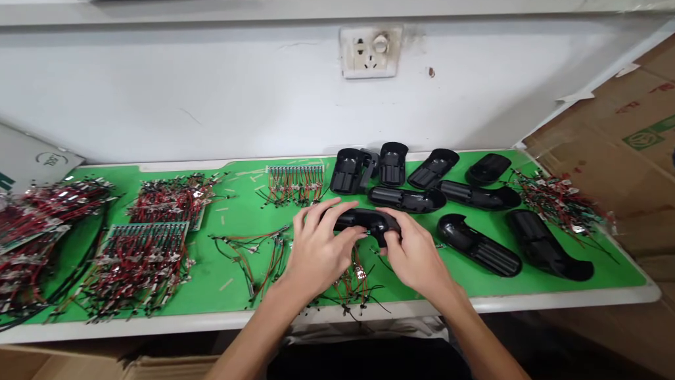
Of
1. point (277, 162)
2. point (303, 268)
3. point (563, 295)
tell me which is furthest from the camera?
point (277, 162)

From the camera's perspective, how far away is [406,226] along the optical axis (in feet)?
0.933

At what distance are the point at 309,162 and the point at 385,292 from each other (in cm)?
35.1

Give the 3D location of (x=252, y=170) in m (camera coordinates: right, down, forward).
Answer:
(-0.192, -0.063, 0.486)

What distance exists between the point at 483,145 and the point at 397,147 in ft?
0.785

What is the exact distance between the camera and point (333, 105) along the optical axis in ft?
1.225

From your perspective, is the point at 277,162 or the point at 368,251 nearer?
the point at 368,251

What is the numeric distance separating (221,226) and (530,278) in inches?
20.57

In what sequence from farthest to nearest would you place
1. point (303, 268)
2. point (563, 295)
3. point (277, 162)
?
1. point (277, 162)
2. point (563, 295)
3. point (303, 268)

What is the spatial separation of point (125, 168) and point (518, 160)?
3.037 feet

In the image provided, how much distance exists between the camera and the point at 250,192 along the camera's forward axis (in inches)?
17.68

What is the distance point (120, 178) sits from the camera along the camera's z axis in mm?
504

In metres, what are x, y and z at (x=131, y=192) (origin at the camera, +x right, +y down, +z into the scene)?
(-0.431, 0.002, 0.475)

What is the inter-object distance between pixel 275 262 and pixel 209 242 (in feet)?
0.438

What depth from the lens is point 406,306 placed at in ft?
1.037

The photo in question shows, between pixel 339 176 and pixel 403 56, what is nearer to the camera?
pixel 403 56

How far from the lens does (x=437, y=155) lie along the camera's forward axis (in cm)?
43.7

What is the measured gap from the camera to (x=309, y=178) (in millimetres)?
451

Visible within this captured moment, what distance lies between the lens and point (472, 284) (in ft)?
1.057

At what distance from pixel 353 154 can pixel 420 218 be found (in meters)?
0.222

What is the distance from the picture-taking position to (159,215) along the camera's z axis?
0.419 meters

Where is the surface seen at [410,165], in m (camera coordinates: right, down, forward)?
(0.170, -0.077, 0.463)

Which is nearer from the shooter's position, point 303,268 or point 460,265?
point 303,268
